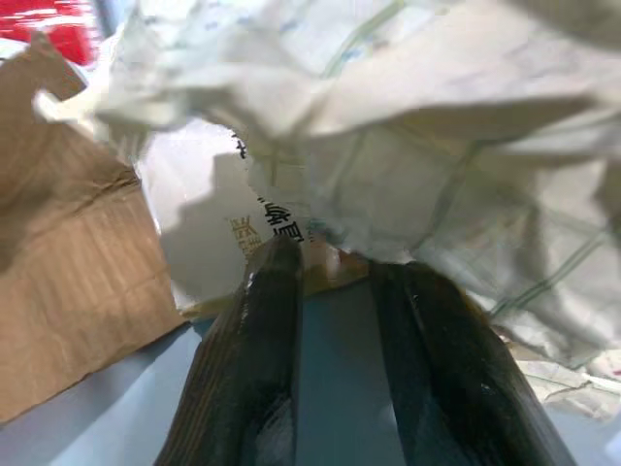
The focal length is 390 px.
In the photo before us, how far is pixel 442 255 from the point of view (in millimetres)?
67

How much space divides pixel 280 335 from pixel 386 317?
0.02 meters

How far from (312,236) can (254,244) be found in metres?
0.02

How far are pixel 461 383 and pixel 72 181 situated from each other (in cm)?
12.8

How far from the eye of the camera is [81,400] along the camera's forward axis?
4.07 inches

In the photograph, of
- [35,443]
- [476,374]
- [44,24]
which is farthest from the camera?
[44,24]

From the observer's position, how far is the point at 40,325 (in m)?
0.11

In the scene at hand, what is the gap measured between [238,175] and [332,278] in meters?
0.04

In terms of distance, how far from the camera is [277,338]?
0.207ft

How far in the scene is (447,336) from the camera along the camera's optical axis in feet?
0.21

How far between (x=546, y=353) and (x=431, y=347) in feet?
0.08

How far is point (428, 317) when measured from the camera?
2.67 inches

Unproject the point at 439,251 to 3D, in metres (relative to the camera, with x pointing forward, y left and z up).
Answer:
(0.067, -0.022, -0.004)

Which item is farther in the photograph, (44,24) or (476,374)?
(44,24)

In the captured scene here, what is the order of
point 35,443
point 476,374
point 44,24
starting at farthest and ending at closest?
point 44,24 → point 35,443 → point 476,374

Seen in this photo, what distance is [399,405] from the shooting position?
0.07 metres

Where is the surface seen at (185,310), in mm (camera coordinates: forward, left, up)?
(110, 35, -23)

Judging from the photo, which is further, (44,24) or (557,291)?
(44,24)

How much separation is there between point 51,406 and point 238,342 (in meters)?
0.07

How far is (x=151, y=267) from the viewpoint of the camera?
11.6 centimetres

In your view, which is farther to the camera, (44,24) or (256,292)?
(44,24)

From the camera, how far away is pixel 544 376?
89 mm

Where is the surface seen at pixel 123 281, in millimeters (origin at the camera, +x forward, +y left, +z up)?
(110, 52, -14)
